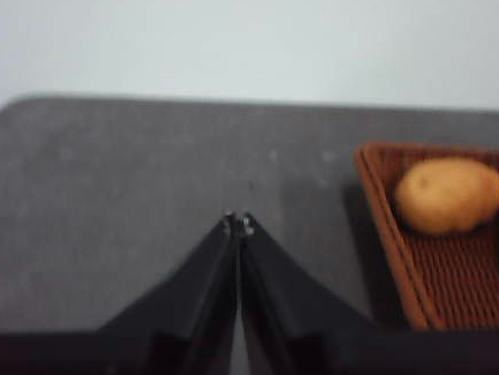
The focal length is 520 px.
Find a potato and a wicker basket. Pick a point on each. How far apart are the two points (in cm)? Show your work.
Potato: pixel (448, 194), depth ≈ 42.3 cm
Wicker basket: pixel (451, 277), depth ≈ 40.0 cm
Offset in the image plane ≈ 6.1 cm
Depth offset = 42.3 − 40.0 = 2.3 cm
Straight-line distance = √(offset in the image plane² + depth offset²) = √(6.1² + 2.3²) = 6.5 cm
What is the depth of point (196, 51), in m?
0.752
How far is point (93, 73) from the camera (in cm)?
76.0
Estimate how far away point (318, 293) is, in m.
0.090
